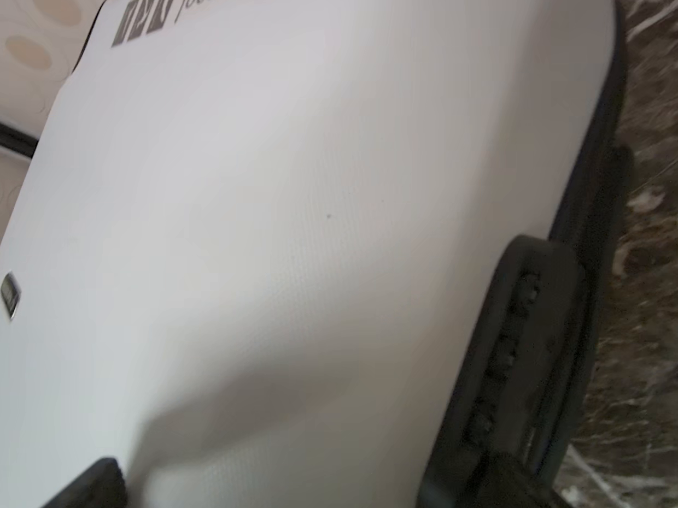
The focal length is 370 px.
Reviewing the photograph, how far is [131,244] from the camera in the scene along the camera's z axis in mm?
123

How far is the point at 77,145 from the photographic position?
193 millimetres

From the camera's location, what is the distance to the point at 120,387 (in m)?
0.104

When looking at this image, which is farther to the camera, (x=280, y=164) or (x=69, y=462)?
(x=69, y=462)

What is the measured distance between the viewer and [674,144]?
9.15 inches

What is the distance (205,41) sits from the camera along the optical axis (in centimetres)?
13.9

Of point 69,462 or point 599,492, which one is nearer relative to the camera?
point 69,462

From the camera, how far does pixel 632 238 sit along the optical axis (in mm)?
230

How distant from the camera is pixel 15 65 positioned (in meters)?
0.538

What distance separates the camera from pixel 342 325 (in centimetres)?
8.3

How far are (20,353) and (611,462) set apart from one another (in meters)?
0.315

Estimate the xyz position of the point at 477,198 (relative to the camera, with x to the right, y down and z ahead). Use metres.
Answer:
(0.031, -0.012, 0.088)

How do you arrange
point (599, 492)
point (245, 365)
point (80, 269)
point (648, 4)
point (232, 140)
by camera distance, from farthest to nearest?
point (648, 4), point (599, 492), point (80, 269), point (232, 140), point (245, 365)

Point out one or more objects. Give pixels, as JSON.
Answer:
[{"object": "black side handle", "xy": [520, 349]}]

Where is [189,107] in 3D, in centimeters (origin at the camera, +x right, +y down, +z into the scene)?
(-5.4, -4.9, 12.9)

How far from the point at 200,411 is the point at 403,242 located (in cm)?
6.2

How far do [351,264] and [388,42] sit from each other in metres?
0.051

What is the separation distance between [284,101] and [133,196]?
0.245 ft
